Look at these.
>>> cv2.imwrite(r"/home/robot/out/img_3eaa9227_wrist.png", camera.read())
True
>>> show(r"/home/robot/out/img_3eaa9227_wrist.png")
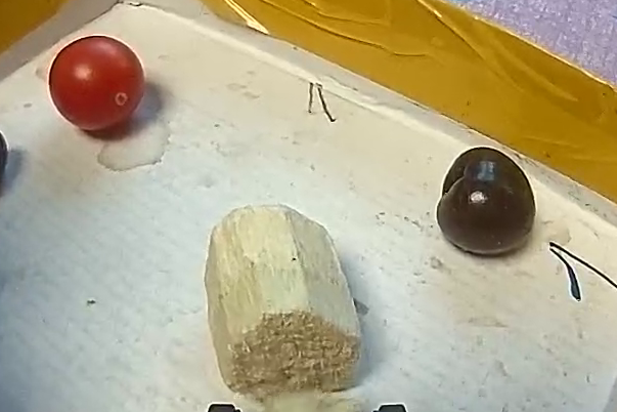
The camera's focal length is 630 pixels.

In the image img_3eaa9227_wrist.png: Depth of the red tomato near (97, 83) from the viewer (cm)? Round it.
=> 17 cm
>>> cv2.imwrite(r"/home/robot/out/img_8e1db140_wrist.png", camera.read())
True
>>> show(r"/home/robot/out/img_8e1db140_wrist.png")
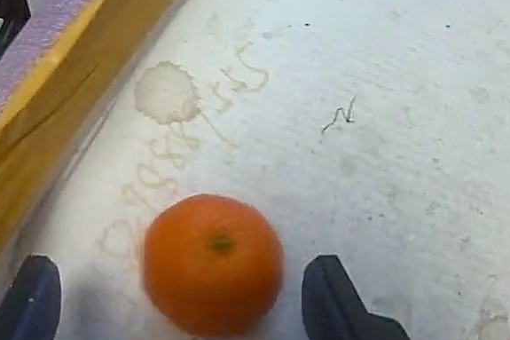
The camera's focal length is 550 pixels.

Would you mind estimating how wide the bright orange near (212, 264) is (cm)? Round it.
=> 3 cm
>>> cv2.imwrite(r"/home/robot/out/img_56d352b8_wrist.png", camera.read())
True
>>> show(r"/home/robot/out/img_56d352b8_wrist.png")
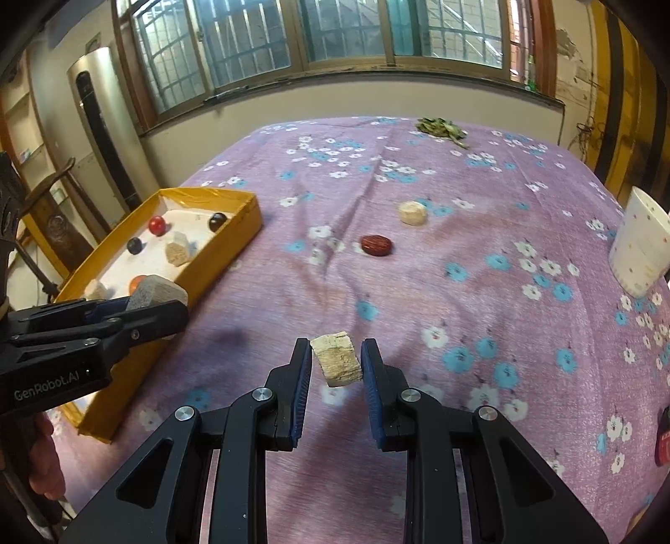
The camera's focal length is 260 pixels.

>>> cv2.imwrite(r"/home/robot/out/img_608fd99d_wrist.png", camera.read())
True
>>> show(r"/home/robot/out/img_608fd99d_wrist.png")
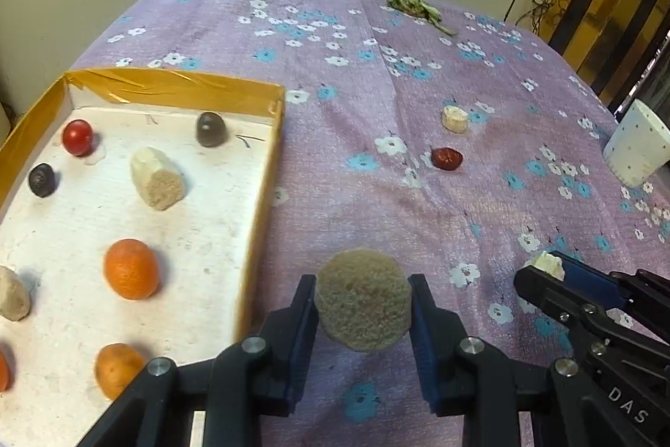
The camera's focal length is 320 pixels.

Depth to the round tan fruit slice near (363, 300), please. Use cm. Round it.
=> 10 cm
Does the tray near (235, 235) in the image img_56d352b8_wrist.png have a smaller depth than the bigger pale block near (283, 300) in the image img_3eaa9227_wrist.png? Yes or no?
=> No
